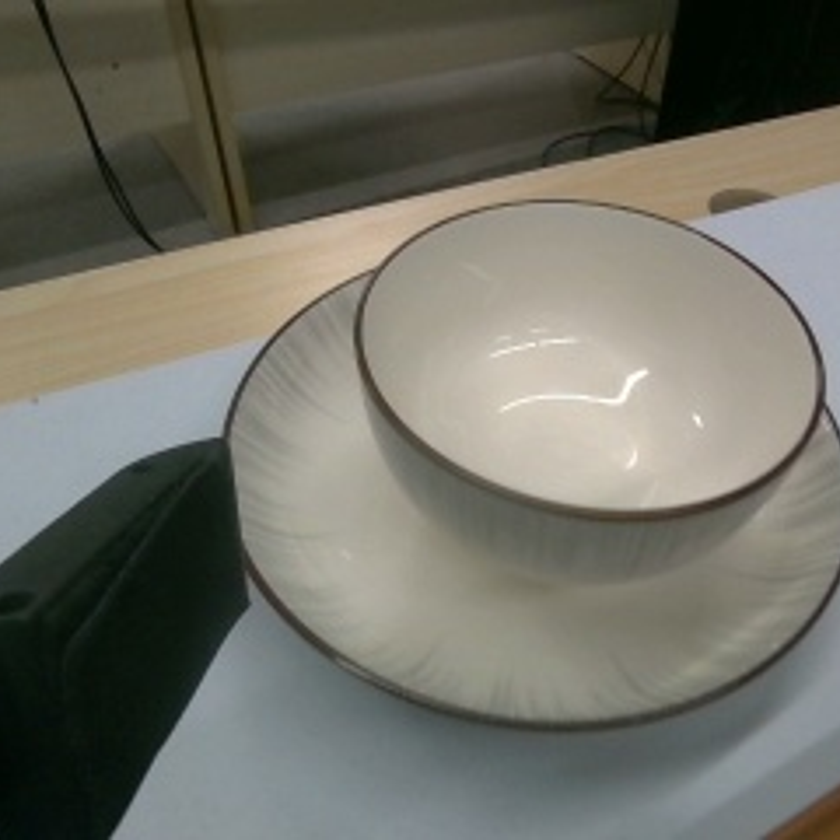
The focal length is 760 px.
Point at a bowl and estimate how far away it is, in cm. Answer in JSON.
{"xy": [589, 365], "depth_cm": 23.9}
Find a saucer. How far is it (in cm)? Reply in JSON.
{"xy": [509, 649], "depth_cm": 20.7}
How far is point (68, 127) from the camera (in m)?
1.20
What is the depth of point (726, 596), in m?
0.21
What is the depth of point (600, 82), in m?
2.11
